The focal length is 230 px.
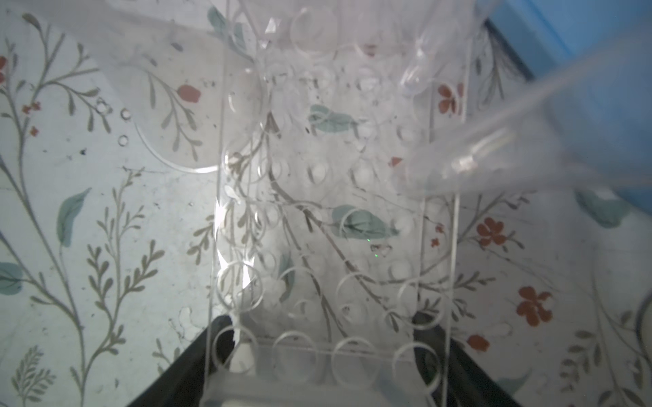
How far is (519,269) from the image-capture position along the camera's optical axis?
0.101 metres

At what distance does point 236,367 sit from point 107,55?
0.148m

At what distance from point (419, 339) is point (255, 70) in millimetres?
127

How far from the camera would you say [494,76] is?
10.0 cm

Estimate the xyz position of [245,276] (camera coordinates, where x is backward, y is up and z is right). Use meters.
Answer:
(-0.104, -0.034, -0.036)

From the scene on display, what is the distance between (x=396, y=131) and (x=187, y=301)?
121 mm

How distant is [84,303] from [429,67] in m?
0.189

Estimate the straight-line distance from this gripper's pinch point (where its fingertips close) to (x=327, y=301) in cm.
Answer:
1.1

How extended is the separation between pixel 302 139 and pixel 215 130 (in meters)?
0.041

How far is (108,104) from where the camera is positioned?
106 mm

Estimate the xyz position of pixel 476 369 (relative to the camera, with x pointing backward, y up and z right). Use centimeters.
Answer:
(-6.5, -4.6, 4.4)

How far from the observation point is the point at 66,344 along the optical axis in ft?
0.354

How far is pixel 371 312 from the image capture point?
10.3cm

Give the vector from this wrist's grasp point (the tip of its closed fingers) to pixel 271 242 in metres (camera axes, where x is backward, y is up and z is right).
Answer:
(-0.010, 0.032, -0.023)

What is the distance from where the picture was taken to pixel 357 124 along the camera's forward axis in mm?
102

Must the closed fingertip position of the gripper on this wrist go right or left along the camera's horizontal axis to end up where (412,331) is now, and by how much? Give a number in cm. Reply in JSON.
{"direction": "right", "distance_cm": 4.1}

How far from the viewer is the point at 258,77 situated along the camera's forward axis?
0.104 m

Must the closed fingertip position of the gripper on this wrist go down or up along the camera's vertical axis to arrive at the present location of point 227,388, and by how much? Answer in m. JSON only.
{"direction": "down", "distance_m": 0.027}

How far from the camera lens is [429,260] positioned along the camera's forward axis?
0.102 metres

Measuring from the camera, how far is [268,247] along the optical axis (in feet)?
0.341

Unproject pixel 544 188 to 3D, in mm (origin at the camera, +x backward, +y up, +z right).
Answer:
(-100, 4, 97)

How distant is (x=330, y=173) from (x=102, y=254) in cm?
11.3
